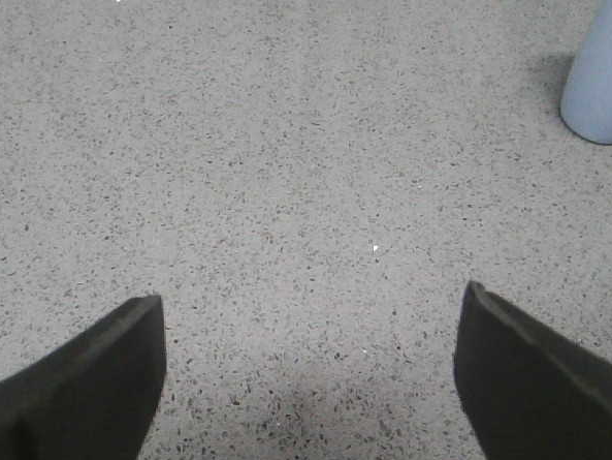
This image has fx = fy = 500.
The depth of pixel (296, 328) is 28.0 cm.
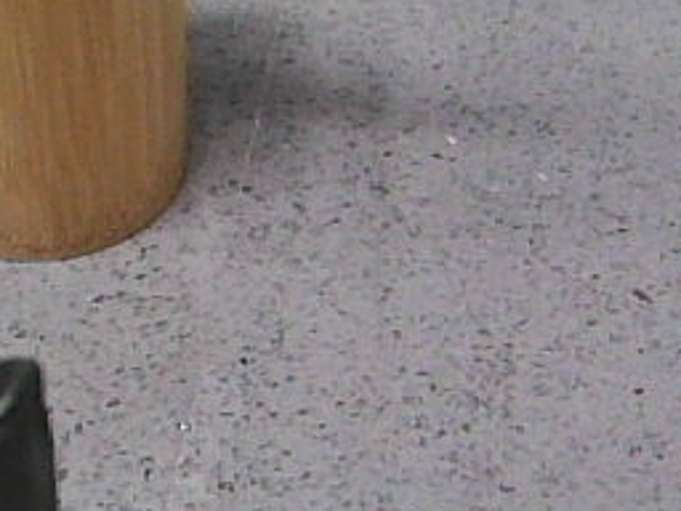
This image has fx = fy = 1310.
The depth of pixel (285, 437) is 34.6 cm.
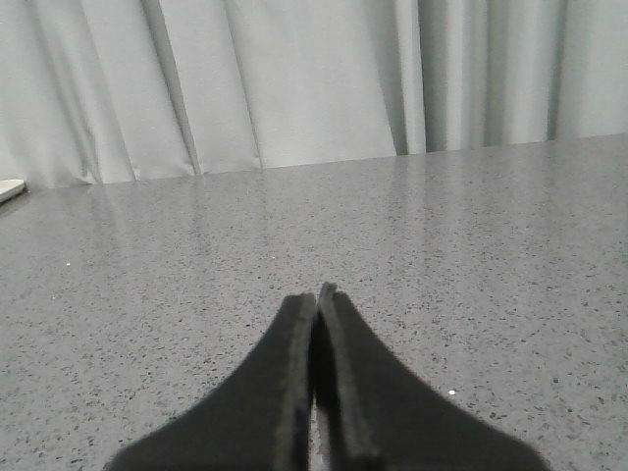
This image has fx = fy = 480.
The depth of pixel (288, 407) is 7.0 cm.
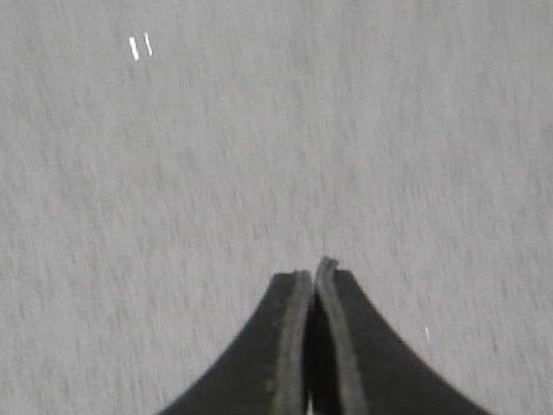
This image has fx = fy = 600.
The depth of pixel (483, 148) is 39.0 cm.
